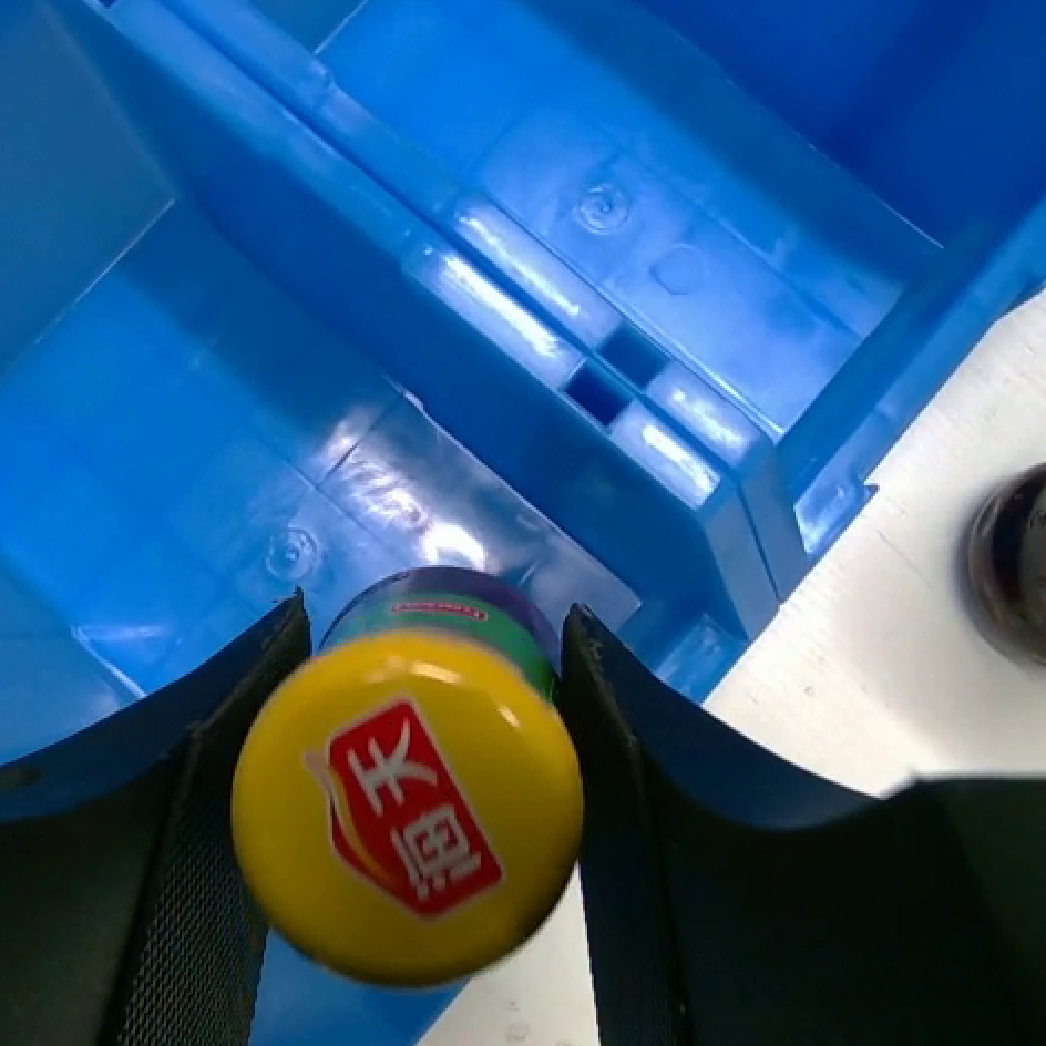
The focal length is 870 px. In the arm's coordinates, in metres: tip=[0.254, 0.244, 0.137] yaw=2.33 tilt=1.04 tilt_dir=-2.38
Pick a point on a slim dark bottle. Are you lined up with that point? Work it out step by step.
Slim dark bottle: pixel (406, 836)
Spot straight below the gripper: (435, 623)
Offset right in the image ≈ 0.001 m
Offset up in the image ≈ -0.024 m
Image right, in the arm's axes = (cos(yaw), sin(yaw)) = (cos(2.33), sin(2.33)) = (-0.688, 0.725)
Image up, in the arm's axes = (-sin(yaw), cos(yaw)) = (-0.725, -0.688)
Move = offset right × image right + offset up × image up = 0.001 × (-0.688, 0.725) + (-0.024) × (-0.725, -0.688) = (0.017, 0.017) m
Goal = tip + move = (0.254, 0.244) + (0.017, 0.017) = (0.271, 0.261) m
Length of the move = √(0.017² + 0.017²) = 0.024 m
Lined up (within 0.02 m)? 0.024 ≥ 0.02, so no
